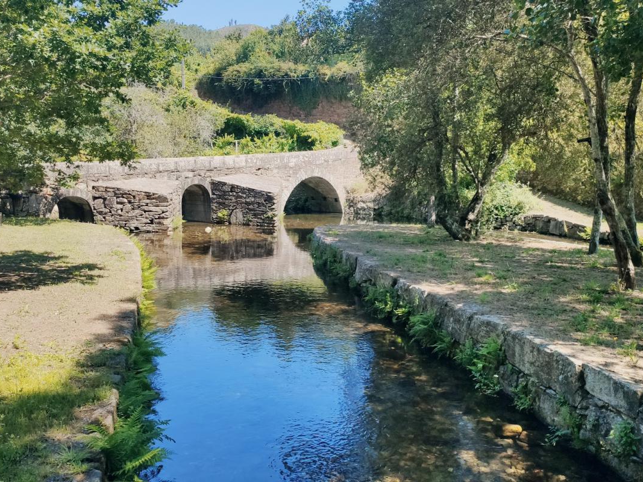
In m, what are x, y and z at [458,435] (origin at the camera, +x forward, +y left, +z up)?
(6.54, -1.44, -2.05)

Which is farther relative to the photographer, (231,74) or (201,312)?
(231,74)

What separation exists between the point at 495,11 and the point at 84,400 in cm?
995

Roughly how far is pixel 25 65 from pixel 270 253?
11.8m

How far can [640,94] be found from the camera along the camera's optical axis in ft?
46.5

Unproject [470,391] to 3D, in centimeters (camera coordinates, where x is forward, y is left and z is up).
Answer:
(776, -187, -189)

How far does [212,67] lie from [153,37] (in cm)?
4744

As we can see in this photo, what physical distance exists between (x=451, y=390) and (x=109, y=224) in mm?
18433

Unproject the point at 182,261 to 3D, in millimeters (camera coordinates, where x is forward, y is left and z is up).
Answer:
(17728, 3931, -570)

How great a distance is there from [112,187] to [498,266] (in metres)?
15.8

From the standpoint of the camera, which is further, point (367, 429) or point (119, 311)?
point (119, 311)

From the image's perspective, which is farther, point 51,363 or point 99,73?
point 99,73

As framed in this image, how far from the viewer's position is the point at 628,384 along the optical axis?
17.8ft

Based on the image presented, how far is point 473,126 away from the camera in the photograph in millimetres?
14595

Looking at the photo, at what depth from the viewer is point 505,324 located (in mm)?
7669

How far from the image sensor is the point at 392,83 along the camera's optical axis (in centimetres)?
1783

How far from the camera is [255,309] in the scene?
12.2 meters

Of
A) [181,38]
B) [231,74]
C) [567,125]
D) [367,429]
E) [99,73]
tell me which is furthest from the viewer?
[231,74]

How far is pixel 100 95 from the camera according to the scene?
9.52 meters

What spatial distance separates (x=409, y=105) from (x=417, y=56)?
4.03 ft

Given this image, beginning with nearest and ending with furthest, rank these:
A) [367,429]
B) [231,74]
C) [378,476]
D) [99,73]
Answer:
[378,476]
[367,429]
[99,73]
[231,74]

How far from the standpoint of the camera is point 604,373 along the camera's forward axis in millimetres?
5699

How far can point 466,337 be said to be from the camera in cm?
849
